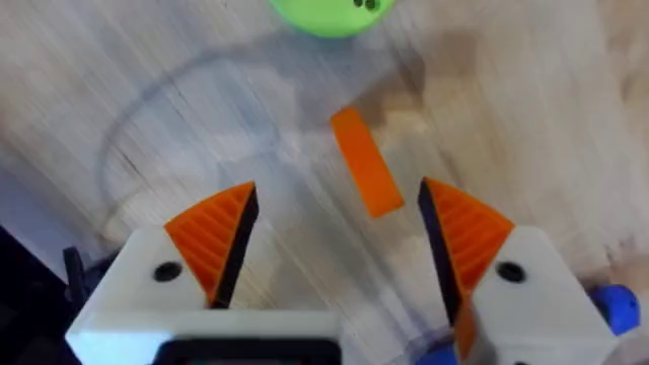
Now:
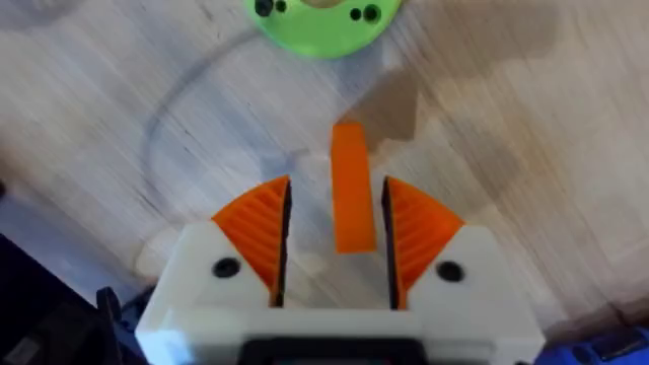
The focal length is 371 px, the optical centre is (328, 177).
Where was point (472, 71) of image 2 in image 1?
[449, 67]
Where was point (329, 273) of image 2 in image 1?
[302, 246]
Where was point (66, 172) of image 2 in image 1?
[43, 123]
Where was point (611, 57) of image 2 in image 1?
[560, 69]
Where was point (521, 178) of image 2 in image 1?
[481, 168]
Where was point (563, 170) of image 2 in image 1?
[515, 164]
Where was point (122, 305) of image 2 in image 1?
[86, 268]
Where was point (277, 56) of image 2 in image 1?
[279, 30]
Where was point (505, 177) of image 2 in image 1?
[468, 166]
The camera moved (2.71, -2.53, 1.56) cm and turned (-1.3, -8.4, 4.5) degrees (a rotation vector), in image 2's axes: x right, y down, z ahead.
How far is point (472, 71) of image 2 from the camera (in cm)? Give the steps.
Match in image 1: (449, 67)
Lens distortion: small
With the camera's turn undone = (449, 67) rotated by (1.3, 8.4, -4.5) degrees = (504, 39)
Shift in x = 504 - 472 = 32 px
Pixels from centre = 504 - 328 = 176 px
Depth = (focal length * move right - pixels from centre * move ahead) / shift = (371 * 2.71 - 176 * 1.56) / 32 = (1005.41 - 274.56) / 32 = 730.85 / 32 = 22.8 cm
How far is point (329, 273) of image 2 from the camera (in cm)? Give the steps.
Match in image 1: (302, 246)
Lens distortion: small
With the camera's turn undone = (302, 246) rotated by (1.3, 8.4, -4.5) degrees = (362, 237)
Shift in y = 237 - 273 = -36 px
Pixels from centre = 237 - 177 = 60 px
Depth = (focal length * move down - pixels from centre * move ahead) / shift = (371 * (-2.53) - 60 * 1.56) / (-36) = (-938.63 - 93.6) / (-36) = -1032.23 / (-36) = 28.7 cm
